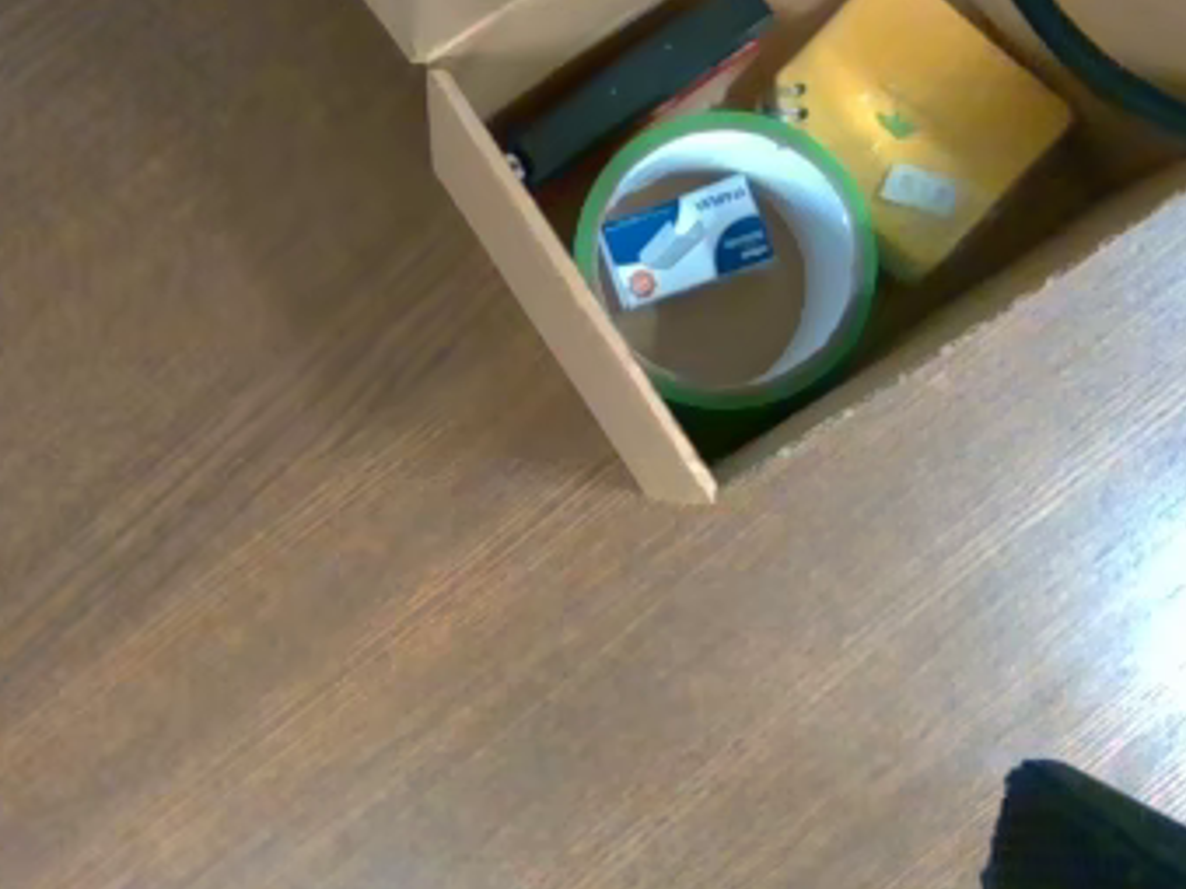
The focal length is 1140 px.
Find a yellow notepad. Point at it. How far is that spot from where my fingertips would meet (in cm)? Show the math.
Where the fingertips would meet: at (444, 821), depth ≈ 9.5 cm
Yellow notepad: at (935, 117), depth ≈ 36.5 cm
Ahead = object depth - fingertip depth = 36.5 - 9.5 = 27.0 cm
Right of the fingertips ≈ 15.6 cm
Down from the fingertips ≈ -13.1 cm
Straight-line distance = √(ahead² + right² + down²) = √(27.0² + 15.6² + (-13.1)²) = 33.8 cm
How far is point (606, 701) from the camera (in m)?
0.381
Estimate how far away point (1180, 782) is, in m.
0.378
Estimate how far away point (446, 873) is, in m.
0.379
